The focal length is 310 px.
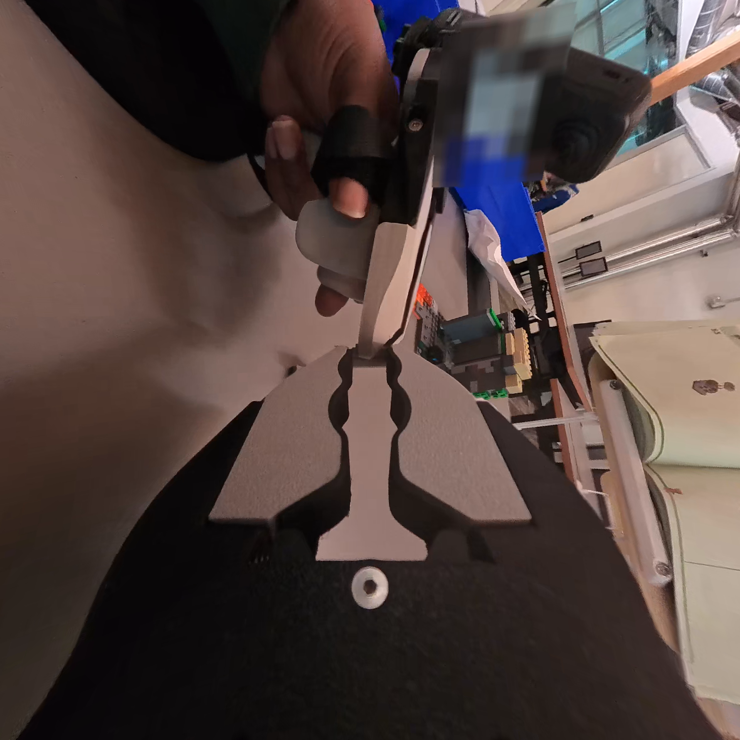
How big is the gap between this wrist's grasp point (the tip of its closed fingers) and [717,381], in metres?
0.427

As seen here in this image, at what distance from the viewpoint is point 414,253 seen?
5.07 inches

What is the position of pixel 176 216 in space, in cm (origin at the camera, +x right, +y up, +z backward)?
(-10.4, 8.3, -16.7)

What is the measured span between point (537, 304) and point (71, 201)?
216.8cm

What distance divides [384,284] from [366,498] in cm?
17.8

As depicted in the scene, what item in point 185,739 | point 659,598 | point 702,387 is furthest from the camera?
point 702,387

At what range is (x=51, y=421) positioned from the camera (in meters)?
0.115

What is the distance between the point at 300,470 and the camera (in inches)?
2.88

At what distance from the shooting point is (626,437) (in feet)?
1.127

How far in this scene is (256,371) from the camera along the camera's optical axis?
18.7 centimetres

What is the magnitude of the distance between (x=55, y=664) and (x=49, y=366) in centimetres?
10.2

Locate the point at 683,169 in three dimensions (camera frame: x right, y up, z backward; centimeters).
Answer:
(410.3, 263.3, -406.7)

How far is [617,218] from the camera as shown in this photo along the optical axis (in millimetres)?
4221

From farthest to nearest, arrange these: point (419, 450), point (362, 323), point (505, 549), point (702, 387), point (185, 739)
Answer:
point (702, 387) > point (362, 323) > point (419, 450) > point (505, 549) > point (185, 739)

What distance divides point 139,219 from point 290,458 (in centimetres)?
15.4

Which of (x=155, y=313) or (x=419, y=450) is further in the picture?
(x=155, y=313)

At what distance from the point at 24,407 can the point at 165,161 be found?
13.9 centimetres

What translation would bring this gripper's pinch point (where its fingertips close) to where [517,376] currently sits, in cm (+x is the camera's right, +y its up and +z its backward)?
(16.6, -1.6, -20.5)

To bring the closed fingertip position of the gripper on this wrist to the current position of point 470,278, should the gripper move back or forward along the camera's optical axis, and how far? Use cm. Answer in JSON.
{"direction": "forward", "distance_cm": 44.9}

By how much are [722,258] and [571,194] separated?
2274mm

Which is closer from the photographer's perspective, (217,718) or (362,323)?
(217,718)

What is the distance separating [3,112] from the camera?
0.121 m

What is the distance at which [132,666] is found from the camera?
0.137 feet

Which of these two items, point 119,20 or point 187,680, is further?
point 119,20

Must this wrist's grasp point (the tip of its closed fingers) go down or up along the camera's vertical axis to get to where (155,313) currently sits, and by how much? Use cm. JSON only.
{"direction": "up", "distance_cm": 1.9}

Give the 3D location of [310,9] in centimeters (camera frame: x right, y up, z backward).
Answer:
(-2.7, 16.3, -14.1)

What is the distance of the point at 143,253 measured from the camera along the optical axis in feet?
0.495
